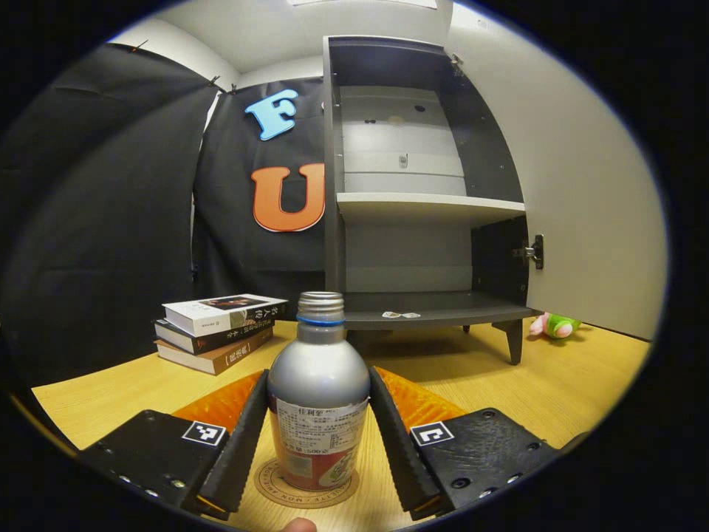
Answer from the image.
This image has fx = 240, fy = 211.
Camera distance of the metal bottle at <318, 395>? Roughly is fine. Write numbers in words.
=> Nine centimetres
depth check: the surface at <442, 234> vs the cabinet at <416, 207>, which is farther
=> The surface at <442, 234>
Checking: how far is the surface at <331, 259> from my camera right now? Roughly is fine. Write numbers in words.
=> Thirty-five centimetres
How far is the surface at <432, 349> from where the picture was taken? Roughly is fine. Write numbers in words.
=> Fifty centimetres
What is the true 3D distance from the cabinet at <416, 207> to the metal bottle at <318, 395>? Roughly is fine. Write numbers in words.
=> Thirty-four centimetres
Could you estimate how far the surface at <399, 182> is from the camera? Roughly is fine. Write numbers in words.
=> Fifty-nine centimetres
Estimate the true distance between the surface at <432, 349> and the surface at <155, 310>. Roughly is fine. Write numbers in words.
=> Eighty-six centimetres
